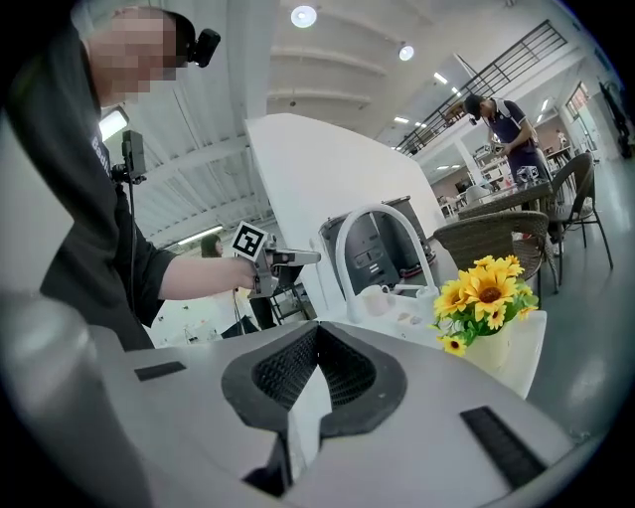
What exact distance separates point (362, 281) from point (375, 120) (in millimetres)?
5134

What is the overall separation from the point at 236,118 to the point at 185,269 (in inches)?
80.47

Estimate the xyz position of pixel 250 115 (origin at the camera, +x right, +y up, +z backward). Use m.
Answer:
(-0.711, 1.454, -1.160)

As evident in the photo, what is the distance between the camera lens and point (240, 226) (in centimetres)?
28.7

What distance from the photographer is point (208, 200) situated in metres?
2.505

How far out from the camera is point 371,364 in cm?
5.8

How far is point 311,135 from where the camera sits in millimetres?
2241

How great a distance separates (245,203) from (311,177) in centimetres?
190.1

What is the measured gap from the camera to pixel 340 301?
1266 millimetres

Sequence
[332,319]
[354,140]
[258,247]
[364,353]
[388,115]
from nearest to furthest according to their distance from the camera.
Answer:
[364,353] < [258,247] < [332,319] < [354,140] < [388,115]

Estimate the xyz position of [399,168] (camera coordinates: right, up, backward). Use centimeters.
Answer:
(190.0, 196.1, -290.3)

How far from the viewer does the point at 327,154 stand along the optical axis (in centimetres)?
225.8

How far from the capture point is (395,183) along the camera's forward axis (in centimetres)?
270.6

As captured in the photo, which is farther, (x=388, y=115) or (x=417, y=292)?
(x=388, y=115)

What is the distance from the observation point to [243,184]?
2.627 meters

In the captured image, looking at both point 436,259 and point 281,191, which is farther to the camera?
point 436,259

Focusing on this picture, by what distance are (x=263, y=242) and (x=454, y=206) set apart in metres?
4.121
